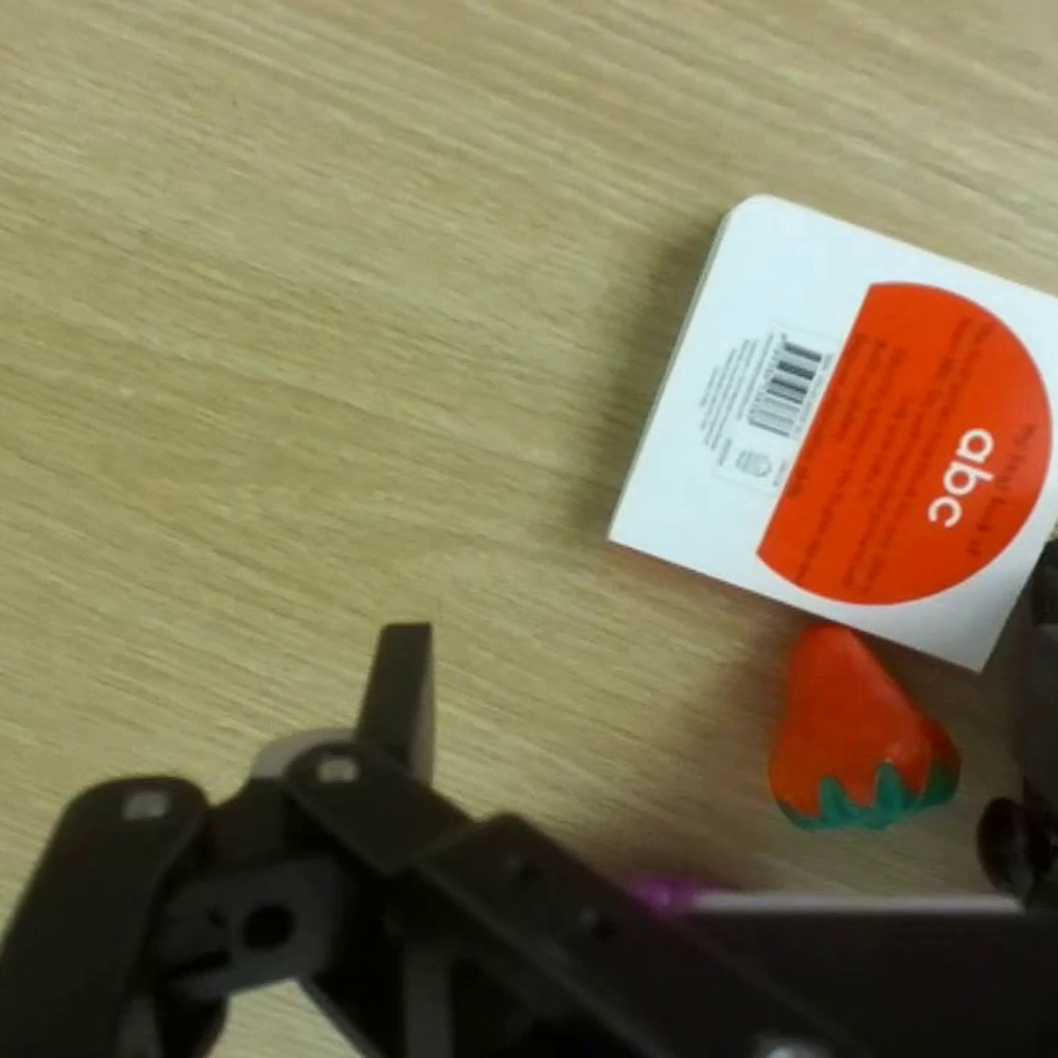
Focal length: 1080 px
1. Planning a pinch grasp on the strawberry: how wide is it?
Around 1.7 in across.
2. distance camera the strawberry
Its depth is about 9.9 in.
